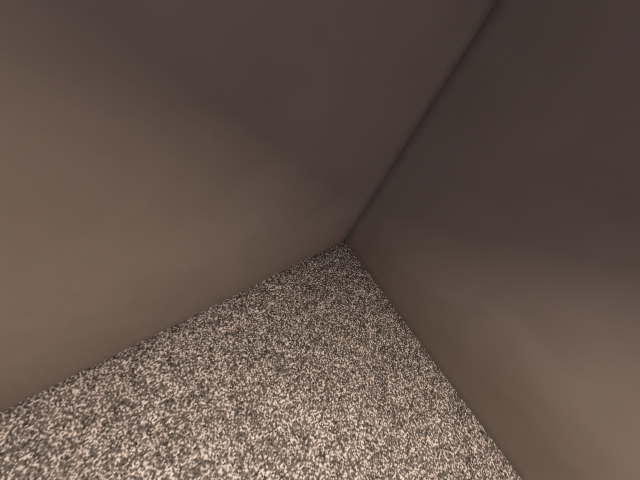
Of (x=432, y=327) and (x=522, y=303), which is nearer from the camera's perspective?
(x=522, y=303)

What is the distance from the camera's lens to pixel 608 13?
0.531 meters

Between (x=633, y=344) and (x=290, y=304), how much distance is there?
3.947 ft

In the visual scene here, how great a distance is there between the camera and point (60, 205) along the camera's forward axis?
44.6 cm

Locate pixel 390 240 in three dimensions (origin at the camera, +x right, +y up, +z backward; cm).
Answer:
(35.8, -0.3, -130.9)

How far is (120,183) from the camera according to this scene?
47.6 cm

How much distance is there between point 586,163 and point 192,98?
2.947ft

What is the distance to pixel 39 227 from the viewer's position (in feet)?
1.495

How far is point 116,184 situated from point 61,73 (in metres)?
0.195

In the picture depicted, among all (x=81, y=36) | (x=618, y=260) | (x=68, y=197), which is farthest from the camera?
(x=618, y=260)

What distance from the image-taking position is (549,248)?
770 millimetres

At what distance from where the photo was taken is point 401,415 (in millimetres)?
1219

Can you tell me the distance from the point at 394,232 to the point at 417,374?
2.461 feet

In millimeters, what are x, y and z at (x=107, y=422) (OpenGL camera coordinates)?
(-791, -680, -961)

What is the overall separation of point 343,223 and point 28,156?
1.152 meters

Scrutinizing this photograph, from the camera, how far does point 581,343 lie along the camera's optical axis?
0.797 meters

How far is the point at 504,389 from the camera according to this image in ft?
3.588

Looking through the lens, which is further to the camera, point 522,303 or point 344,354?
point 344,354

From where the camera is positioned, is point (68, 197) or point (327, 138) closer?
point (68, 197)

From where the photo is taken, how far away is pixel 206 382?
3.602 feet

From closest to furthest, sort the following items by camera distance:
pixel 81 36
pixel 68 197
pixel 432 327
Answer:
pixel 81 36, pixel 68 197, pixel 432 327

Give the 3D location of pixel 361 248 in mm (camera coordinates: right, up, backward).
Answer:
(247, -51, -1536)

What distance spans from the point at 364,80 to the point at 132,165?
0.531 metres
